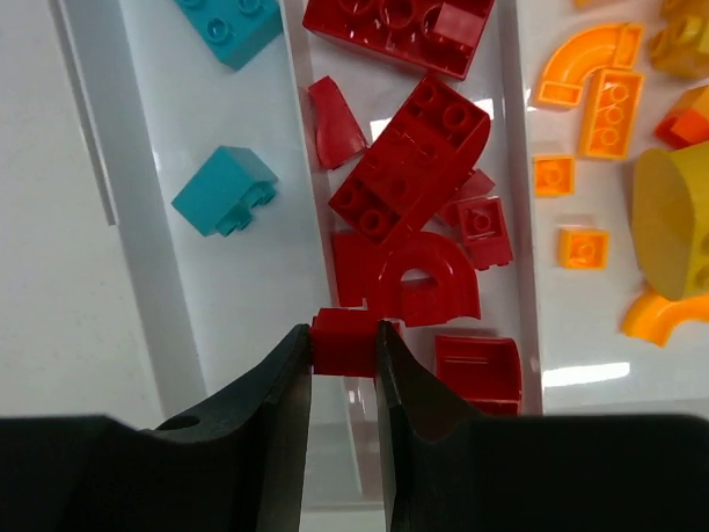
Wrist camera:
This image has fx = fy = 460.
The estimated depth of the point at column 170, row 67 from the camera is 202 millimetres.
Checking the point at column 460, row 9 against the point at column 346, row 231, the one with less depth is the point at column 460, row 9.
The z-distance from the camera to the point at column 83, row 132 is 175 millimetres.
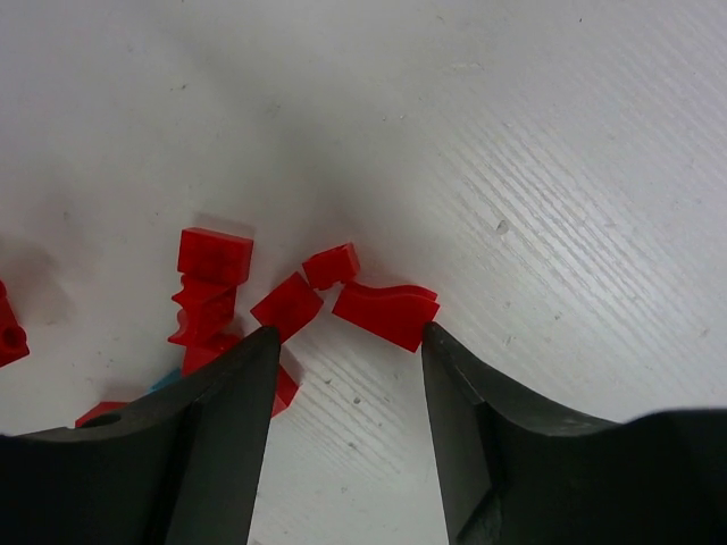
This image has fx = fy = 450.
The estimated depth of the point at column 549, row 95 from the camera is 145 millimetres.
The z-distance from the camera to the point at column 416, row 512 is 182 millimetres.
